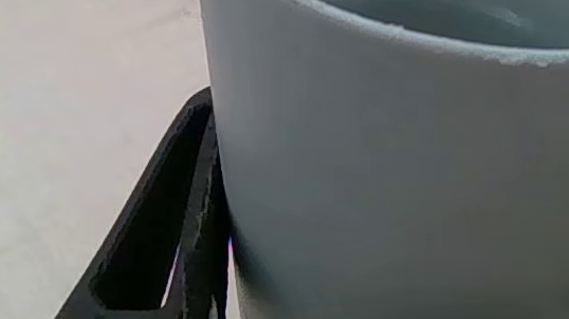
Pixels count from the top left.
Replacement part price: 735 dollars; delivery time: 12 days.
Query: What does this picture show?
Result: A close-up of a grey, round-rimmed container beside a black gripper finger, against a pale, plain background.
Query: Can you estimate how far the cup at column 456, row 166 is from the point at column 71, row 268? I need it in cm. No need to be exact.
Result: 16 cm
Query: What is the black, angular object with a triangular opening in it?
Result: It looks like a finger of the gripper.
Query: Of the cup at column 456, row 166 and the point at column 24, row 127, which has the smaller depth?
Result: The cup at column 456, row 166
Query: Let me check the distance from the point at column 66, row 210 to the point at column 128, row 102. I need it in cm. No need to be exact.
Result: 6 cm
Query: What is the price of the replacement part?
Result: 735 dollars
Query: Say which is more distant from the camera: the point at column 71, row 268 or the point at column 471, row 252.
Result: The point at column 71, row 268
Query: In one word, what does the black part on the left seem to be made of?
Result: Plastic
